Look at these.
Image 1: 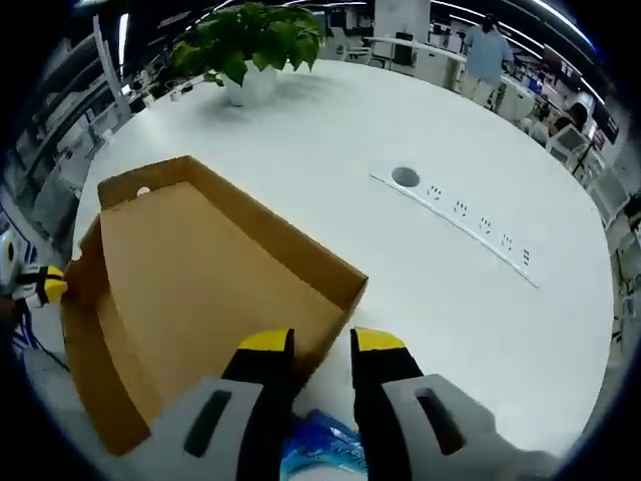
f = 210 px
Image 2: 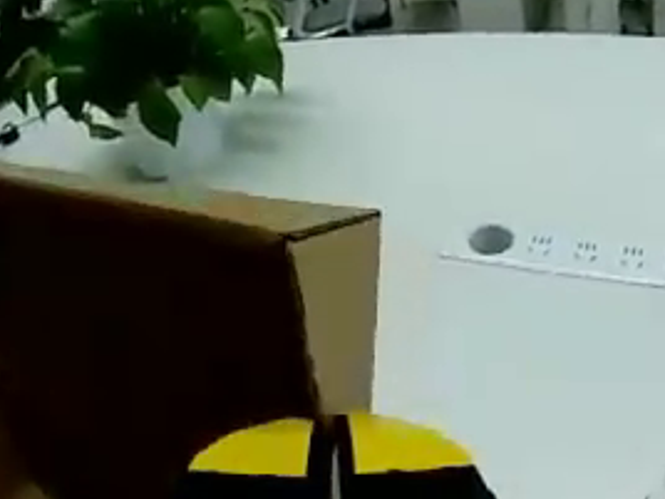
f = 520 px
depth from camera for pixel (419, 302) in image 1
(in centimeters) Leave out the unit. 17.8
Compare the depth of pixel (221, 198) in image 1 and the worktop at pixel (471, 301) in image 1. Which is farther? pixel (221, 198) in image 1
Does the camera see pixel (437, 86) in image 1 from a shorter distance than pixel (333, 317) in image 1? no
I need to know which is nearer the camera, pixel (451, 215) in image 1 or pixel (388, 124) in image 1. pixel (451, 215) in image 1
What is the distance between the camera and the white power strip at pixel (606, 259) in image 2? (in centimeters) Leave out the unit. 39.3
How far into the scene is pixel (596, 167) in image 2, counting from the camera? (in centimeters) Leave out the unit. 49.0
